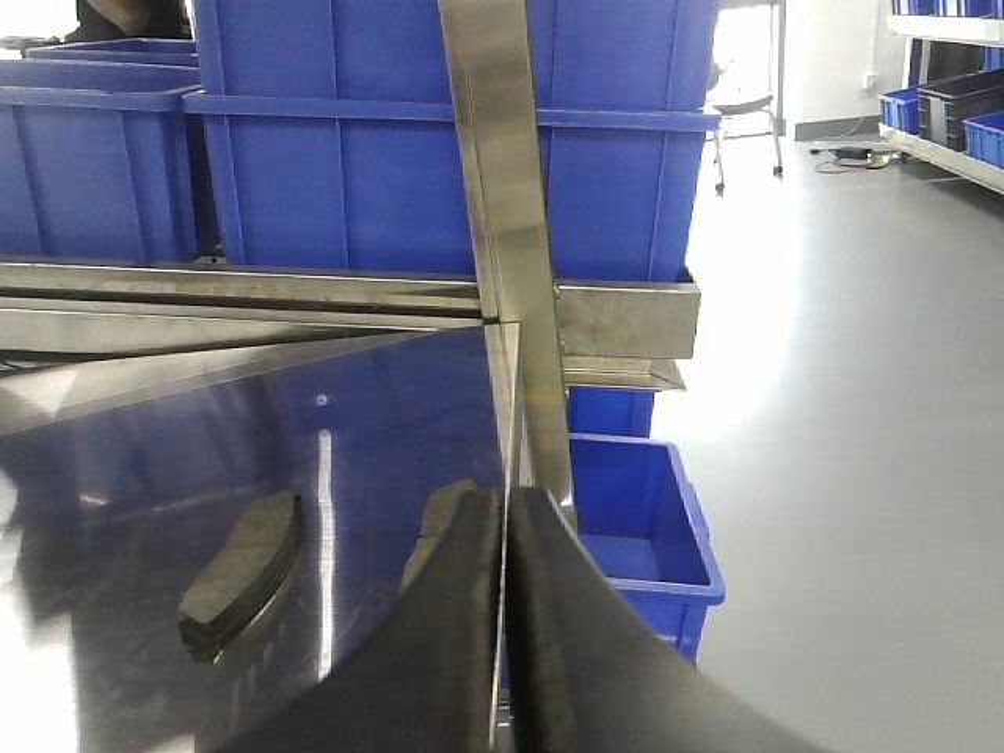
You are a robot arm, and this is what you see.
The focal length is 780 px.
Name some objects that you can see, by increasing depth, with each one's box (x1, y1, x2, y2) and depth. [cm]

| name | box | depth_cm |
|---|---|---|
| blue plastic bin | [195, 0, 718, 110] | 67.4 |
| blue plastic bin | [185, 94, 717, 281] | 72.6 |
| blue plastic bin | [0, 60, 198, 264] | 72.9 |
| blue plastic bin | [571, 435, 725, 659] | 130.2 |

